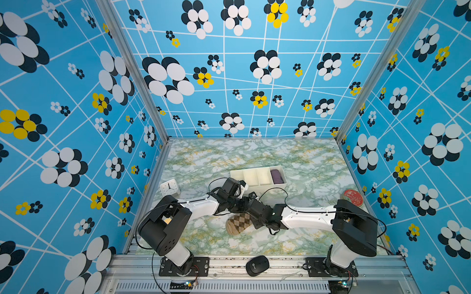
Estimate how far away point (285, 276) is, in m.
0.727
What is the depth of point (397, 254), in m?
0.799
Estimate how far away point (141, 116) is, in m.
0.990
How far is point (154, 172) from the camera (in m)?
1.113
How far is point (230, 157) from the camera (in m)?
1.128
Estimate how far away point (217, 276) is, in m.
0.739
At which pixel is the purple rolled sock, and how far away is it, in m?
(276, 176), 0.970 m
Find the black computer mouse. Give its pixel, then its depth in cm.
(255, 266), 72.7 cm
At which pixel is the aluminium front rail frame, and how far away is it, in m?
(139, 274), 0.742 m
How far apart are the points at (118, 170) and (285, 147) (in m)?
0.922
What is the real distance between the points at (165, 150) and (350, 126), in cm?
119.6
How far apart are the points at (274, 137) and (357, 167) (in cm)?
53.8
